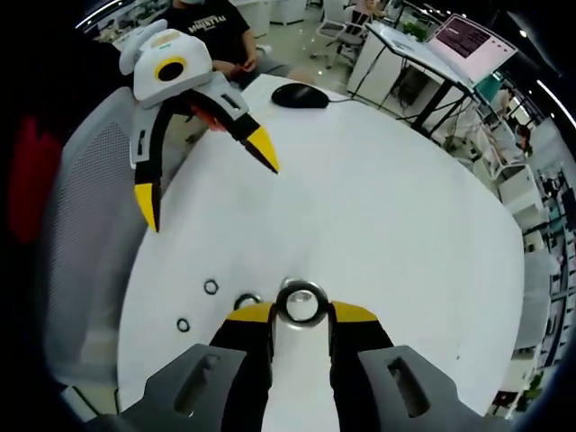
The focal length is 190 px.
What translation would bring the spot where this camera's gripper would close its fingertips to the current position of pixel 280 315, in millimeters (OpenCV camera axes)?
(-14, 5, -3)

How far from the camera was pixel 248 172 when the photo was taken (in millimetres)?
254

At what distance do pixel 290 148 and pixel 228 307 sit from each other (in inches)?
9.31

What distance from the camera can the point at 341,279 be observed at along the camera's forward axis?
0.223 metres

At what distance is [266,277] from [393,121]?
0.413 metres

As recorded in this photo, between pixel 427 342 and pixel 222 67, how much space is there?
3.401 ft

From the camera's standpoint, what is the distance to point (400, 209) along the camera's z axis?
269 millimetres

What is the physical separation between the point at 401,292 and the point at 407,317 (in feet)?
0.136

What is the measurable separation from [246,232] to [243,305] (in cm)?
8.7

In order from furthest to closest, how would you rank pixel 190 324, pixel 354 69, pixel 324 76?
pixel 324 76, pixel 354 69, pixel 190 324

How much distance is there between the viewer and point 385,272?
0.765ft

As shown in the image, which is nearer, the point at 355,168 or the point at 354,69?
the point at 355,168

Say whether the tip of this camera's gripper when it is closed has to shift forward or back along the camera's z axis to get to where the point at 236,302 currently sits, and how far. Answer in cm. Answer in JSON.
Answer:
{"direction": "forward", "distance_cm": 7.2}

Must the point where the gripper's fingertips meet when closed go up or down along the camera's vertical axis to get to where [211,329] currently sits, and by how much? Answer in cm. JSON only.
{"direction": "down", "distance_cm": 6.7}

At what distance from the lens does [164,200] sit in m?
0.224

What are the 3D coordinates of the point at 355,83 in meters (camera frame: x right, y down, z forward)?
(0.616, -1.375, 1.483)

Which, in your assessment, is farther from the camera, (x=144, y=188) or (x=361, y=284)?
(x=361, y=284)

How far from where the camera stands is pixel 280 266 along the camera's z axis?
219 millimetres

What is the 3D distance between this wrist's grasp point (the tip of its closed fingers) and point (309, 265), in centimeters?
10.0

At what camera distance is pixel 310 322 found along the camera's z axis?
12.2cm

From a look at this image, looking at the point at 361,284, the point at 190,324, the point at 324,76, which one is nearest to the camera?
the point at 190,324

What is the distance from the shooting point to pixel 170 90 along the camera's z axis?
0.104m

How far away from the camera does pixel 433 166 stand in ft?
1.054

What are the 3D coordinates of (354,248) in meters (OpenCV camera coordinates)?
(0.077, 0.037, 0.238)

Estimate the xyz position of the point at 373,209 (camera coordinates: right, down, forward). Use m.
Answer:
(0.114, -0.016, 0.261)

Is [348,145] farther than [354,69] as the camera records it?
No

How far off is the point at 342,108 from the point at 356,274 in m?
0.313
